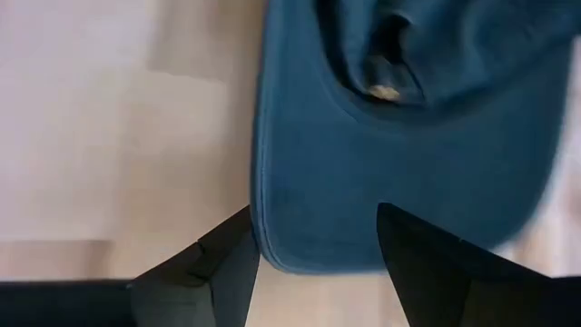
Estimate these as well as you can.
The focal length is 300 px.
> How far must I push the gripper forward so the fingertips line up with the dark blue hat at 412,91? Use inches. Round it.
I'd say 2 in.
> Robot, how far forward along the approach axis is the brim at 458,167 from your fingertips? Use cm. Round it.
Something like 4 cm.
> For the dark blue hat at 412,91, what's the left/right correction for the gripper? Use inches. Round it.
Close to 2 in to the right.
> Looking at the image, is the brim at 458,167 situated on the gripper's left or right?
Going by the photo, right.
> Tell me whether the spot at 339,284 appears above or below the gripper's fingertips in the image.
In the image, the spot at 339,284 is below the gripper's fingertips.
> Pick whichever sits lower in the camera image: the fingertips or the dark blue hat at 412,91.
In the camera image, the fingertips appear lower than the dark blue hat at 412,91.
